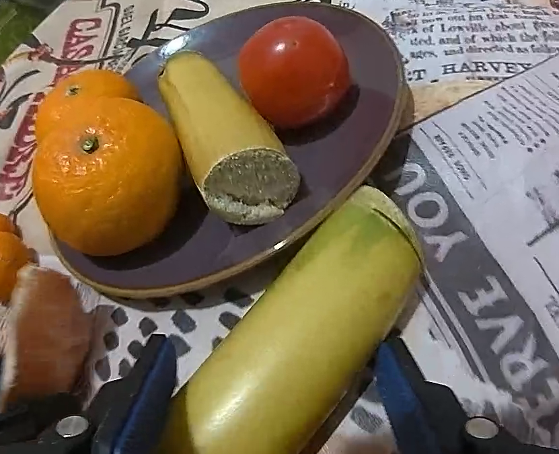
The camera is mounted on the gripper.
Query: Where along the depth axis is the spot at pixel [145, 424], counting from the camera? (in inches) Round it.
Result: 3 inches
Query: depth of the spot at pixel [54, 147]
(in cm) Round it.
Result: 15 centimetres
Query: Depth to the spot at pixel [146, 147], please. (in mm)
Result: 148 millimetres
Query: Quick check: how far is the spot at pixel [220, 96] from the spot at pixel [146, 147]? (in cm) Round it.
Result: 4 centimetres
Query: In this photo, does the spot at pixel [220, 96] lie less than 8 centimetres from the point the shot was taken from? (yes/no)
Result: No
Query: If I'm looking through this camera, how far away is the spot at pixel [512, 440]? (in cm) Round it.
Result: 7 centimetres
